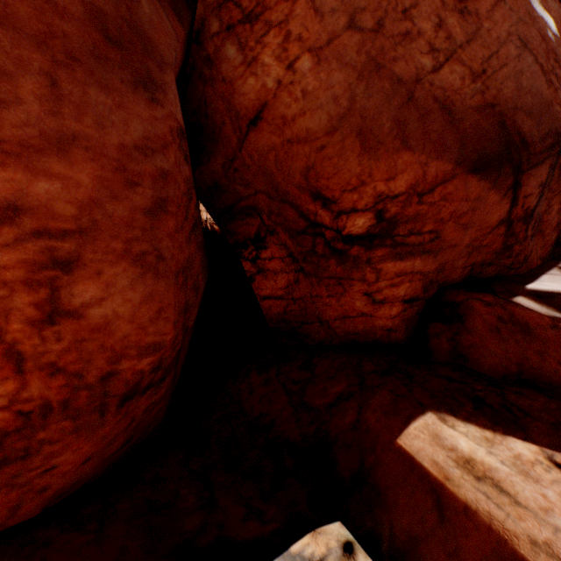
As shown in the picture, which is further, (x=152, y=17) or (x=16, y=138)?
(x=152, y=17)

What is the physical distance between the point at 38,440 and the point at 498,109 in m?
8.74

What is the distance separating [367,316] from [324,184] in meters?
3.35

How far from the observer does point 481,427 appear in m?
4.66

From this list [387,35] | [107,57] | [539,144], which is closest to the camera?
[107,57]

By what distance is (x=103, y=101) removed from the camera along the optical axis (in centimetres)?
284

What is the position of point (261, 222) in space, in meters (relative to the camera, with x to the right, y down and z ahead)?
(-0.44, -1.35, 6.52)

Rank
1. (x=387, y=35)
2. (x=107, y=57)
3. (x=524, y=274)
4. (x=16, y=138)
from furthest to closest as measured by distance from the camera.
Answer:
(x=524, y=274), (x=387, y=35), (x=107, y=57), (x=16, y=138)

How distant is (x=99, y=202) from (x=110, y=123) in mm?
838

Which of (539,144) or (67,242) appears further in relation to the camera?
(539,144)

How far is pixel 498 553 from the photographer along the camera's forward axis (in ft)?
11.0

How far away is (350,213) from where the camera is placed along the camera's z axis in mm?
5609

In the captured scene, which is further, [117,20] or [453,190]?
[453,190]

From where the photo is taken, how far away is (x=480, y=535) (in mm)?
3500

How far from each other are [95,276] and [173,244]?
42.1 inches

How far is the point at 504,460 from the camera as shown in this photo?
414cm

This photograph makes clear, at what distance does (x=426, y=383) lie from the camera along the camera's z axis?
557 cm

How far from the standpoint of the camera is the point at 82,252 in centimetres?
280

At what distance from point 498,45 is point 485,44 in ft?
0.90

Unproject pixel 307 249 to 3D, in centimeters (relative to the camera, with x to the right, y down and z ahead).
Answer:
(63, -73, 657)

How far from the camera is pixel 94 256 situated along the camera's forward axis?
2900 millimetres

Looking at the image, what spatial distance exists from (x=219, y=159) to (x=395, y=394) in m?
6.15

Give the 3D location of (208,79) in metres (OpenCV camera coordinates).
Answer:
(-1.47, -4.10, 5.71)
